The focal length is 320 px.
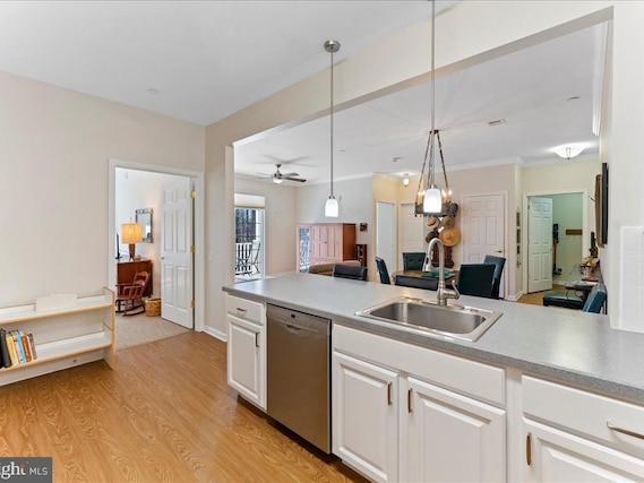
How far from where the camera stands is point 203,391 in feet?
8.72

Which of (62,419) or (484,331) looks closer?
(484,331)

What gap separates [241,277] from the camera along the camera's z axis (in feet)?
25.8

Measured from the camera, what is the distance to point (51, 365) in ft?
10.1

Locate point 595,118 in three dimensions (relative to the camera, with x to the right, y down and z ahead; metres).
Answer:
(2.96, -1.33, 3.35)

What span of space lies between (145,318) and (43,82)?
3.13 metres

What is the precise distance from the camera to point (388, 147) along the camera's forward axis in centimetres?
505

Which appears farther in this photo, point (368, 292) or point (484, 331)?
point (368, 292)

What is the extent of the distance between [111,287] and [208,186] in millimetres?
1536

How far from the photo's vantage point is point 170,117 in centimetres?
382

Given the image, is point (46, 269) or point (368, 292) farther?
point (46, 269)

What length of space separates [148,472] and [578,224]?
8.71 m

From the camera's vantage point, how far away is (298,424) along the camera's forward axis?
1954 millimetres

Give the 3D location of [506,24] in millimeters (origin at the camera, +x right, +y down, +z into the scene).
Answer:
(996, -1171, 1695)

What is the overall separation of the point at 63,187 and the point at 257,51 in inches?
88.6

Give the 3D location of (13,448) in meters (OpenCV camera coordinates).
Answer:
(-1.84, 1.24, 2.01)

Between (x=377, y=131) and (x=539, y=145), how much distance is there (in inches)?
105

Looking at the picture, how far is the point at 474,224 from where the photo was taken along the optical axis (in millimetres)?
6216

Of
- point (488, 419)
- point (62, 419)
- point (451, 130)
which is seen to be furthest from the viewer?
point (451, 130)

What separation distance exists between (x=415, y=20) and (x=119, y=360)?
390cm

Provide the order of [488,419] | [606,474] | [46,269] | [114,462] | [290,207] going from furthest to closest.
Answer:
1. [290,207]
2. [46,269]
3. [114,462]
4. [488,419]
5. [606,474]

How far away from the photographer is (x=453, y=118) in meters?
3.70

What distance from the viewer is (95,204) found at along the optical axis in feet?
10.9
